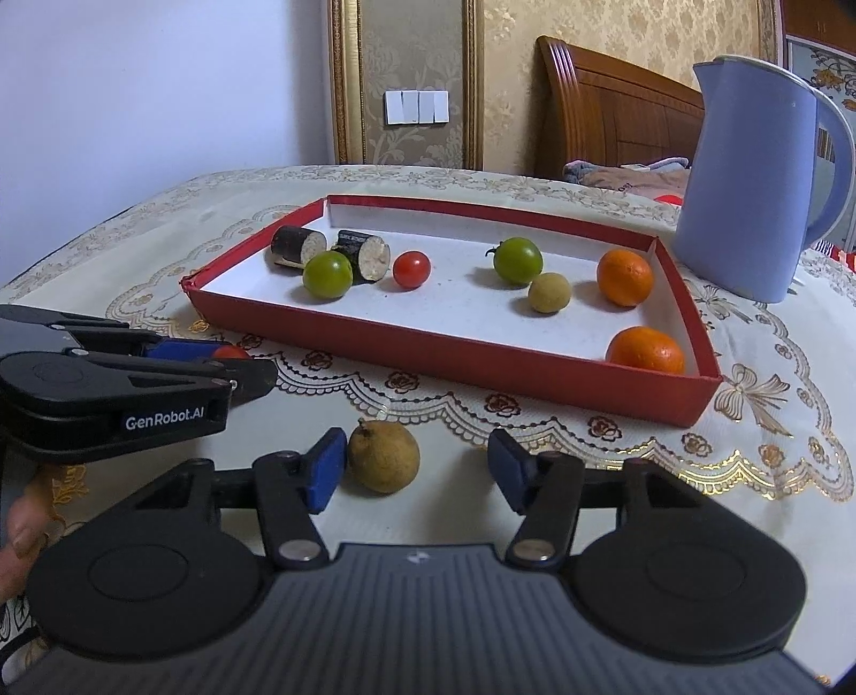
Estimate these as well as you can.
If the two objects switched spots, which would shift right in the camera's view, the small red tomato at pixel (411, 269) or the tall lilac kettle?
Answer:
the small red tomato
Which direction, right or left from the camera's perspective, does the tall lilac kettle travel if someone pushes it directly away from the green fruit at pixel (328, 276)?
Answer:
right
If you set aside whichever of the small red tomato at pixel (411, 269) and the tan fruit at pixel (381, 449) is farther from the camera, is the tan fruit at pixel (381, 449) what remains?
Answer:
yes
